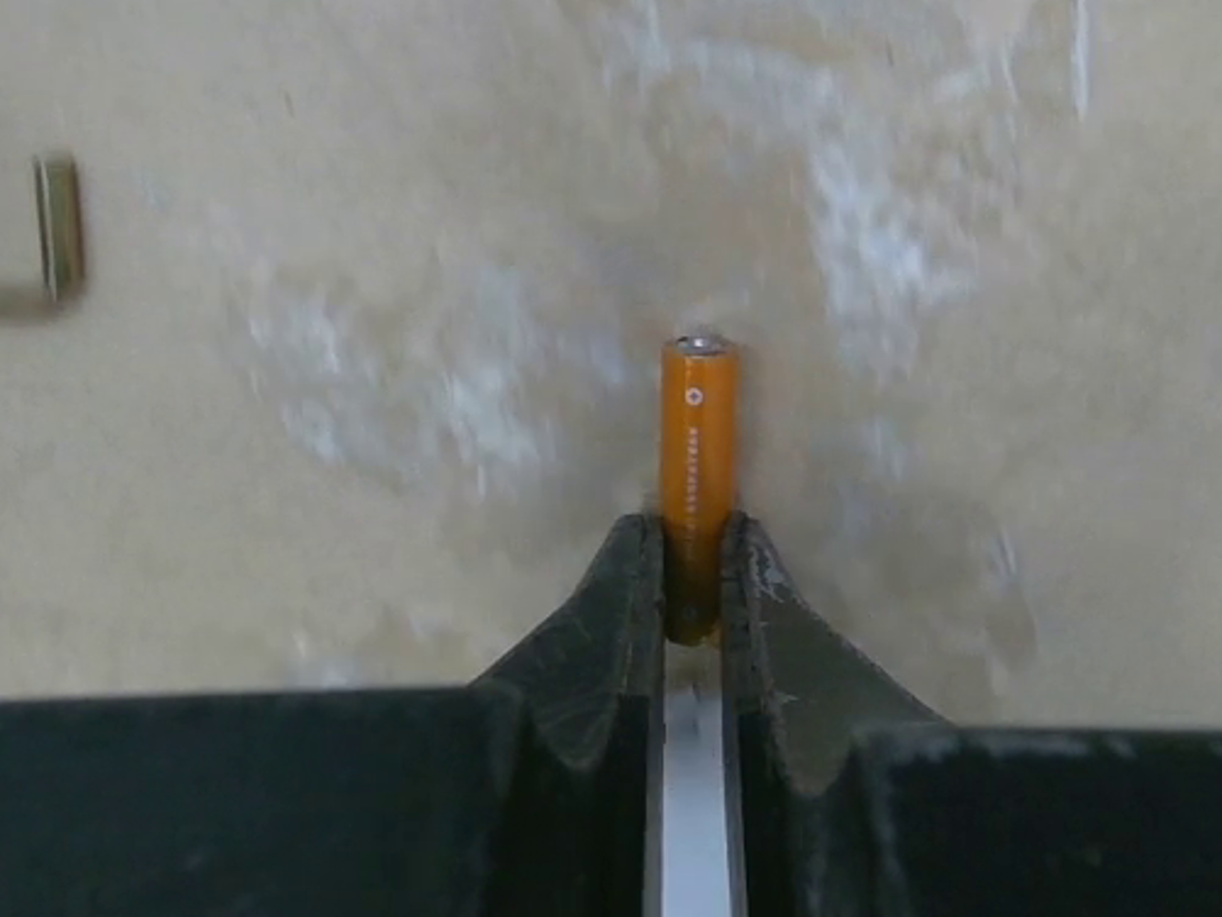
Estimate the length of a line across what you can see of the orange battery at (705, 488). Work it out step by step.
Actual size ≈ 1.0 cm
Edge pixels: (657, 488), (735, 489)
Apparent size = √((735 − 657)² + (489 − 488)²) = 78 px
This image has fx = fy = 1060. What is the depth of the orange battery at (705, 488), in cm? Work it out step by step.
Depth = focal length × actual size ÷ apparent size = 1060 × 1.0 ÷ 78 = 13.6 cm
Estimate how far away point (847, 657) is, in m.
0.092
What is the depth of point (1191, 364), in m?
0.148
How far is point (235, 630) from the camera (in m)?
0.158
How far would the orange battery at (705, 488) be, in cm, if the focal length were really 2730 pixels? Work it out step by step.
Depth = focal length × actual size ÷ apparent size = 2730 × 1.0 ÷ 78 = 35.0 cm
